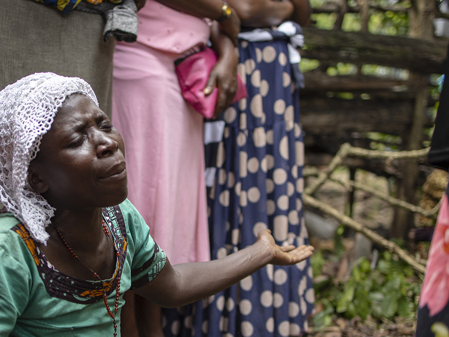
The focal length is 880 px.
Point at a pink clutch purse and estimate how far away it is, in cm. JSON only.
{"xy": [198, 80], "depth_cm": 246.7}
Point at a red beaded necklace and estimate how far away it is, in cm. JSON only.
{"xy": [97, 277], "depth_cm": 173.8}
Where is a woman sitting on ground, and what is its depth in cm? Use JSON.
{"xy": [82, 308], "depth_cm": 171.4}
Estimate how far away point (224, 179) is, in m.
2.76
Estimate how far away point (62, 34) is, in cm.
209.8
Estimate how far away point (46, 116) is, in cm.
168.6
